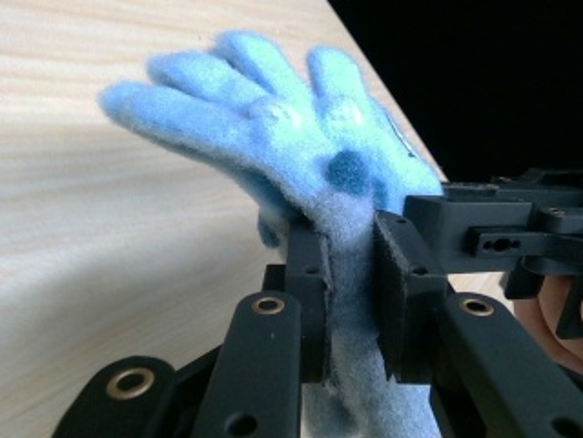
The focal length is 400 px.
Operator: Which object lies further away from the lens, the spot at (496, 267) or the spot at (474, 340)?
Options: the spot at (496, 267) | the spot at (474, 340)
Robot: the spot at (496, 267)
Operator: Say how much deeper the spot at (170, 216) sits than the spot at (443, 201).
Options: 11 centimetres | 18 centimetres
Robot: 11 centimetres
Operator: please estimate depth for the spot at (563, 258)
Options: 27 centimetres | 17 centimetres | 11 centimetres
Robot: 11 centimetres
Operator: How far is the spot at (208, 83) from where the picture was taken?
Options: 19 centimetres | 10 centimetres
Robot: 10 centimetres
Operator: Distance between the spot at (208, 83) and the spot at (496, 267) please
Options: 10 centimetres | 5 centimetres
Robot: 10 centimetres
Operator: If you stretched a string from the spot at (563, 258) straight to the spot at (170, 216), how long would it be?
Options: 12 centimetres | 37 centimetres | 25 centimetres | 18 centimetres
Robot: 18 centimetres
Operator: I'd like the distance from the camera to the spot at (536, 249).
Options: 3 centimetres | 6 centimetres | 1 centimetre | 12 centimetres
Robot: 12 centimetres
